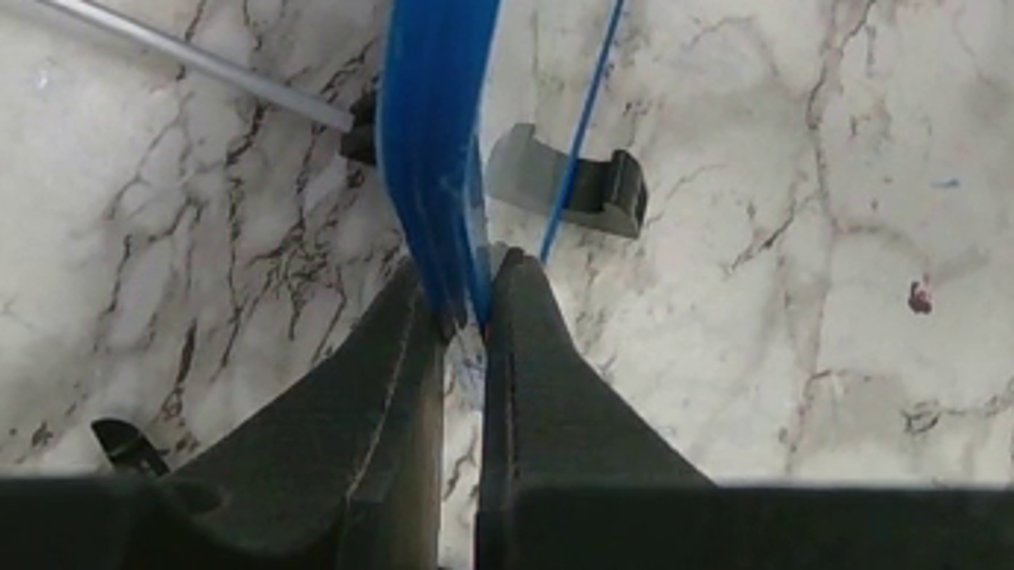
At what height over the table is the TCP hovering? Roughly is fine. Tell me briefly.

The fingertips are 120 mm off the table.

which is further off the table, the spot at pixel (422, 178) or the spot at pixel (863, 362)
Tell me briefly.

The one that's higher is the spot at pixel (422, 178).

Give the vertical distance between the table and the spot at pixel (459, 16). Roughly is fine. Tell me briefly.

Relative to the table, the height of the spot at pixel (459, 16) is 175 mm.

